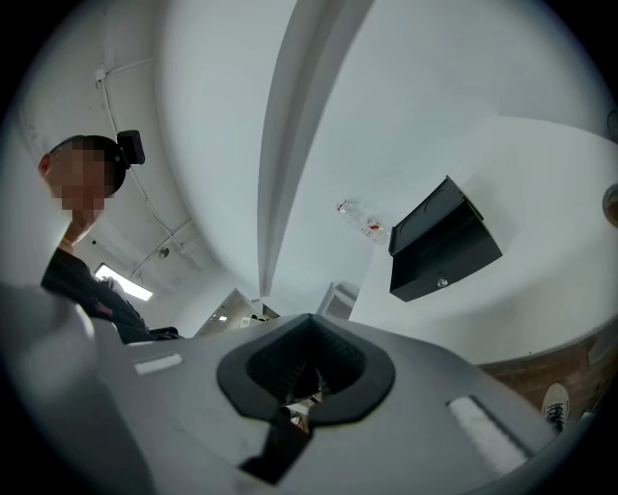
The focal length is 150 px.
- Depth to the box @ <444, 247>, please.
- Approx. 27.9 centimeters
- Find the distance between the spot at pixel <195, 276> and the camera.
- Approx. 289.3 centimeters
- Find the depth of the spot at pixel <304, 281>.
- Approx. 158.9 centimeters
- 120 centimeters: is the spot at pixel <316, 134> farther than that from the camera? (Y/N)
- N
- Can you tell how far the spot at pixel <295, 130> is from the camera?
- Approx. 58.0 centimeters
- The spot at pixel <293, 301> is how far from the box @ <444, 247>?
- Approx. 233.0 centimeters
